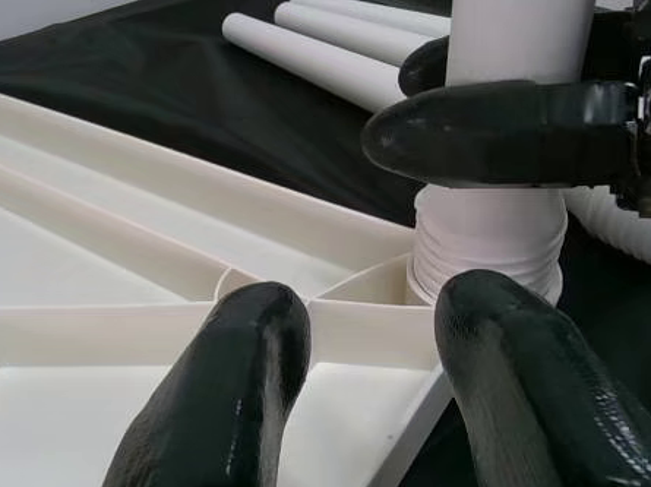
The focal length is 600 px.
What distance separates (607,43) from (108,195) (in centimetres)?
23.3

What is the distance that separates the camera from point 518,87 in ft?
0.471

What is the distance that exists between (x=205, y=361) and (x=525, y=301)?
0.144 feet

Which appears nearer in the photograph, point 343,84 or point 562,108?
point 562,108

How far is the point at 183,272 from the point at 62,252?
0.211 ft

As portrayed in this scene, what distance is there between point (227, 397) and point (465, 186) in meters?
0.107

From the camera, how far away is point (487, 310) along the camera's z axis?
3.20 inches

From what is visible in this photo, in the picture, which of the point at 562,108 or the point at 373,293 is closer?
the point at 562,108

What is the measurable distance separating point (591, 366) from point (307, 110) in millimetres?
340

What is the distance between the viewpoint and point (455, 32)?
163 mm

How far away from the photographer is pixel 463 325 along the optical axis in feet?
0.288

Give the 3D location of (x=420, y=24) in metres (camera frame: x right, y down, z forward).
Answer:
(0.064, -0.147, 0.397)

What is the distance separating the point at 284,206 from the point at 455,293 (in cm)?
15.2

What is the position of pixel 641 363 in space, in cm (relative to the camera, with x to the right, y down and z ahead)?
(12.0, 4.6, 21.9)

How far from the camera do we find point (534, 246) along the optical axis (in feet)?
0.598

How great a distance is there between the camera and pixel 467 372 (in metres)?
0.085

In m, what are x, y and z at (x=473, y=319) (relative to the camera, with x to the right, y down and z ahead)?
(0.021, 0.011, 0.084)

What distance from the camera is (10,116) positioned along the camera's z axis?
347 millimetres

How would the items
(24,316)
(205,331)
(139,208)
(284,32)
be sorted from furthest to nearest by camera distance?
(284,32) → (139,208) → (24,316) → (205,331)

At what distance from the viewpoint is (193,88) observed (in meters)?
0.420

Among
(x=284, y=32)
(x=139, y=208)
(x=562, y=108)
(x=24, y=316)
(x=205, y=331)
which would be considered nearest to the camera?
(x=205, y=331)

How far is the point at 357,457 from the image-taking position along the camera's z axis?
14.1cm
